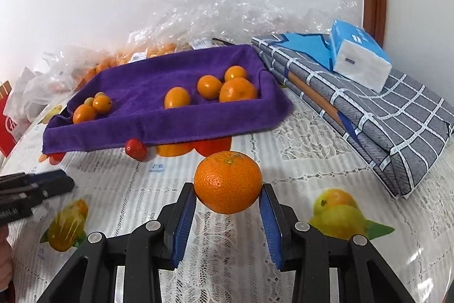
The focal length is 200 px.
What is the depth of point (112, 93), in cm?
32.8
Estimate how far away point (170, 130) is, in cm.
20.1
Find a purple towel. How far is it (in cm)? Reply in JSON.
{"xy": [137, 87], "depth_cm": 32.9}
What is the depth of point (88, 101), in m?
0.278
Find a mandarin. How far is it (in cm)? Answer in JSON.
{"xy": [228, 181], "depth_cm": 10.3}
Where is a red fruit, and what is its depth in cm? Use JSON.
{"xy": [135, 149], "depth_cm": 18.5}
